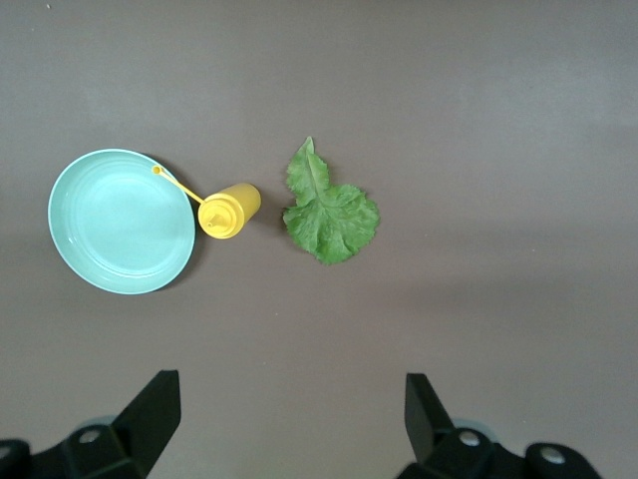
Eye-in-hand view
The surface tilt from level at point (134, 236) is 2°.
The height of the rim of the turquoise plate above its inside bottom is 1.8 cm.
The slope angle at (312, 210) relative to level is 3°.
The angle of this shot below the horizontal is 78°.
